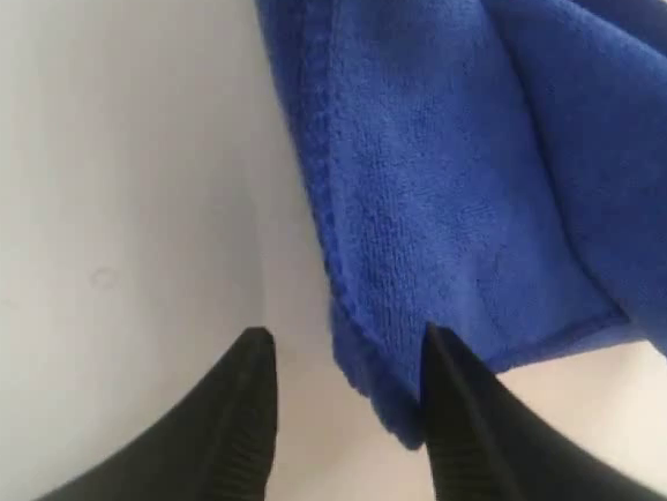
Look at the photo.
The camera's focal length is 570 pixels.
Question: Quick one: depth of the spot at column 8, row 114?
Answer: 0.11 meters

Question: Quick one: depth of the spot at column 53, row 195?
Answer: 0.11 meters

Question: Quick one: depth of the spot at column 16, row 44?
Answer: 0.11 meters

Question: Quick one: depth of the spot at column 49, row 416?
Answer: 0.11 meters

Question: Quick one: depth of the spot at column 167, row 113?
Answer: 0.12 meters

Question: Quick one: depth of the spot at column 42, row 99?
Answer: 0.11 meters

